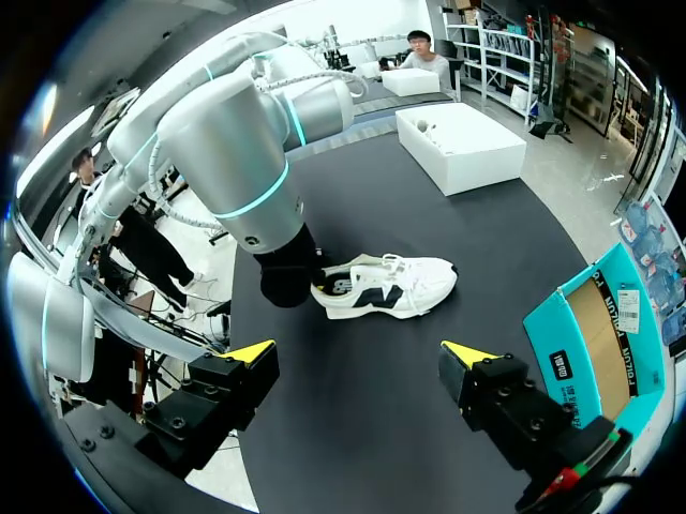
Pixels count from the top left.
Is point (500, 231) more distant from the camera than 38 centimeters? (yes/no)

yes

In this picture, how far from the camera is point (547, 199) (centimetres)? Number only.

146.5

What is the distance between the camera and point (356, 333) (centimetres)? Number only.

44.9

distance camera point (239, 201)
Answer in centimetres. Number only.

17.2

